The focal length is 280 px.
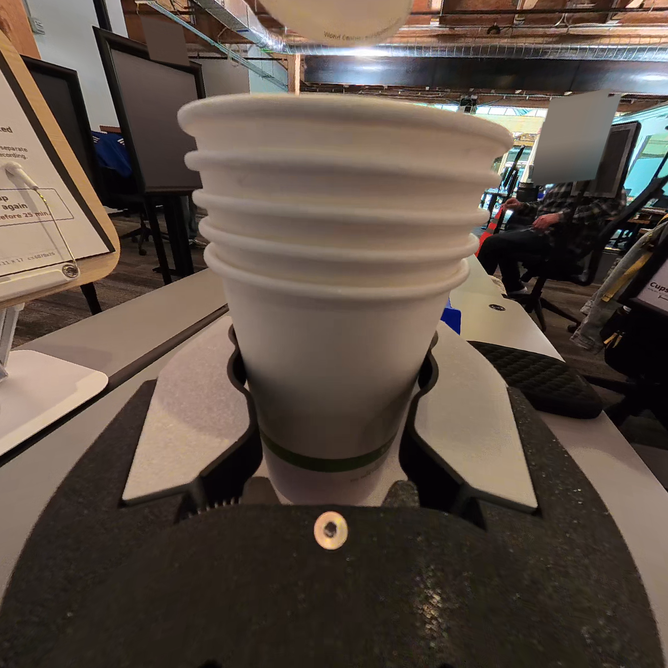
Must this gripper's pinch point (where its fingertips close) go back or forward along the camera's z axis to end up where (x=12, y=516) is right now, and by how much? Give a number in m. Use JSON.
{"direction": "forward", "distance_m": 0.059}

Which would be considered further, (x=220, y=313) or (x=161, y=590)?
(x=220, y=313)

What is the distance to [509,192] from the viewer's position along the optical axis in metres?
3.086

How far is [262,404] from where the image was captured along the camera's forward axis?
0.100 meters

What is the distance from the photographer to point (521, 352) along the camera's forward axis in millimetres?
437

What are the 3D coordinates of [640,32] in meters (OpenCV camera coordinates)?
(4.288, -4.220, 3.918)

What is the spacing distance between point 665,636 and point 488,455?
0.265 metres

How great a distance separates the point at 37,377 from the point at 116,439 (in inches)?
14.94

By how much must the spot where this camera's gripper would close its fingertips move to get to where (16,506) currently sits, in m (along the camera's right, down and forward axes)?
(-0.235, 0.136, 0.064)

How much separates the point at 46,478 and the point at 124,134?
2.536 feet

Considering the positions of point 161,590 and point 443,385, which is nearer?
point 161,590

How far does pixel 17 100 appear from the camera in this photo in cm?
24.1

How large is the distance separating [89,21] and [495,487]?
249.54 inches

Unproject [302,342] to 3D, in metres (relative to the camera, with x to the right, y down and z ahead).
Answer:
(-0.008, 0.002, 0.075)

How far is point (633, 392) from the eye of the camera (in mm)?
1200

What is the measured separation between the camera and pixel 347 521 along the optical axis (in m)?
0.051

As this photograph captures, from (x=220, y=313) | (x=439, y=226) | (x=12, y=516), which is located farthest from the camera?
(x=220, y=313)

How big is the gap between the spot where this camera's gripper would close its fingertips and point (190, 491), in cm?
9.9

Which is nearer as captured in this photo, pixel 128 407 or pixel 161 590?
pixel 161 590

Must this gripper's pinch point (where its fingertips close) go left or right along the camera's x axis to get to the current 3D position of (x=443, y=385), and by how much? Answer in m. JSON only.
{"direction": "right", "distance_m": 0.035}

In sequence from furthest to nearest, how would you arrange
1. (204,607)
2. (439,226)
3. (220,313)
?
(220,313) > (439,226) > (204,607)

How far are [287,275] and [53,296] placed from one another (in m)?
2.795

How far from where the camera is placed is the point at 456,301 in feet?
2.173

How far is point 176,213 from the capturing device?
84.3 centimetres

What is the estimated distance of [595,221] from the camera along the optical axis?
1.693 metres

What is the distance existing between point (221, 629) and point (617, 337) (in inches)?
58.51

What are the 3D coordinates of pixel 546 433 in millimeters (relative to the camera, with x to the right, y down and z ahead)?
(55, 26, 73)
